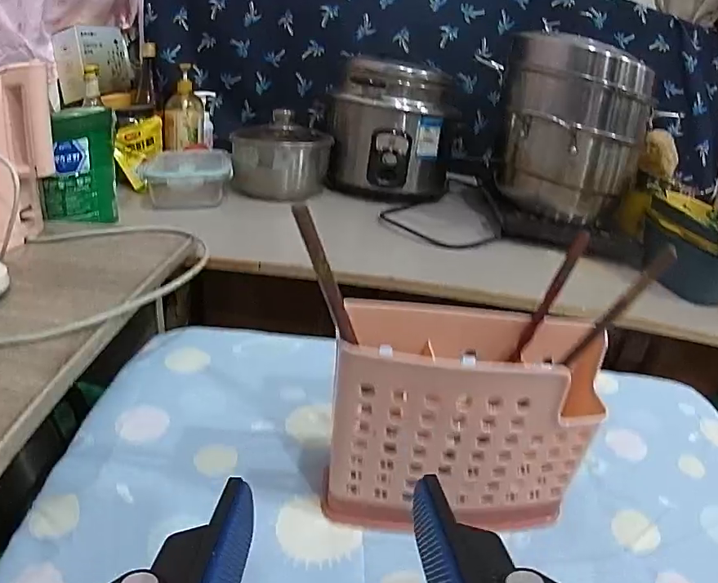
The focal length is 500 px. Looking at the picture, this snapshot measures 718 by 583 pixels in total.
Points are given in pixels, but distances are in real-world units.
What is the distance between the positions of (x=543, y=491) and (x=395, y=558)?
0.390ft

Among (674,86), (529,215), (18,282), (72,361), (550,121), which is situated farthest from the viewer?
(674,86)

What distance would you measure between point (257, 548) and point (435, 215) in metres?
0.71

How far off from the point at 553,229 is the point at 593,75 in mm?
278

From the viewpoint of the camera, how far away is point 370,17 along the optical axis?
1.02 metres

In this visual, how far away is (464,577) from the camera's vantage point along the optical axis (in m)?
0.08

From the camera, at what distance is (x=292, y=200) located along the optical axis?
891mm

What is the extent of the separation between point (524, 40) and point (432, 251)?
425 mm

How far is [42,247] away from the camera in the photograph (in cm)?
56.8

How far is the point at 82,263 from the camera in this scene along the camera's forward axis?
21.03 inches

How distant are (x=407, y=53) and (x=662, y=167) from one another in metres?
0.60

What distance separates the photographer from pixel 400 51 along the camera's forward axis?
3.464ft

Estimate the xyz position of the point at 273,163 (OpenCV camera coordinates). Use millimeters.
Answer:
(-146, -225, 851)

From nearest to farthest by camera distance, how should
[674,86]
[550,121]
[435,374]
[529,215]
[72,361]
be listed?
[435,374]
[72,361]
[550,121]
[529,215]
[674,86]

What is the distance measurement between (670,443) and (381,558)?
1.128 feet

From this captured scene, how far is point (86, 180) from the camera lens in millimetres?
646

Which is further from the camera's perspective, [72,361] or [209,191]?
[209,191]

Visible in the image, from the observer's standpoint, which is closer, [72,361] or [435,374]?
[435,374]

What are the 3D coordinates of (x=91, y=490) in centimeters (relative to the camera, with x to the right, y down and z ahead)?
(-20.4, 14.7, 32.2)

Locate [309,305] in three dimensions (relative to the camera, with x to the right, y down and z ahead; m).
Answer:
(-0.074, 0.021, 0.747)

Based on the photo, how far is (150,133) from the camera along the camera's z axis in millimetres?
904

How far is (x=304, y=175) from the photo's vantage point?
882 millimetres
